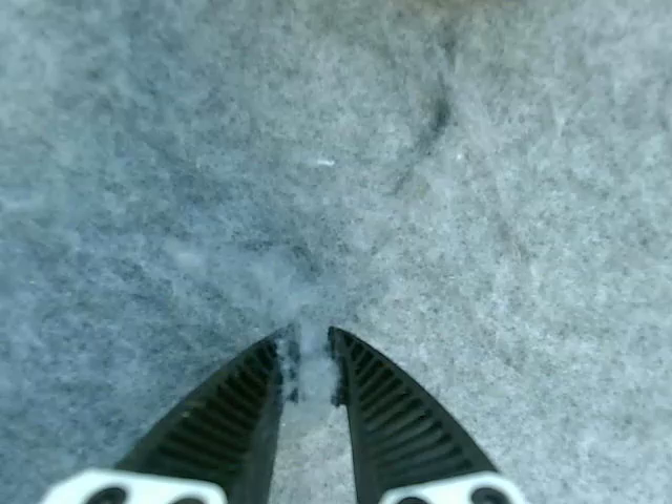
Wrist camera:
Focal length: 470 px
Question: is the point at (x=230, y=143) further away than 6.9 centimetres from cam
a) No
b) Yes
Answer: b

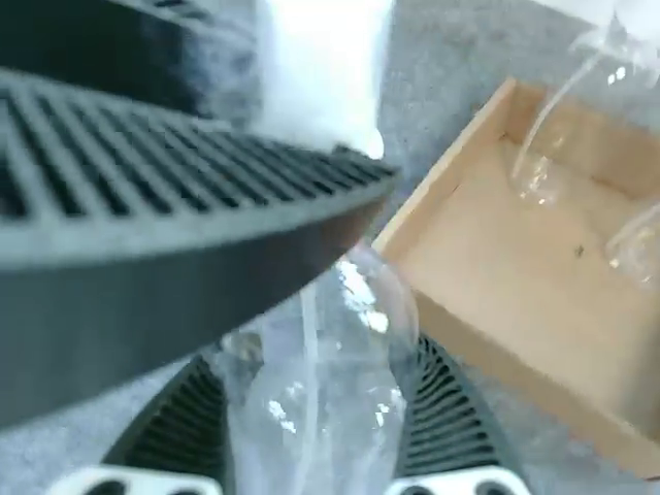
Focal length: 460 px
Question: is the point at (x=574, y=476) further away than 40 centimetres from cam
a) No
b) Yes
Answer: a

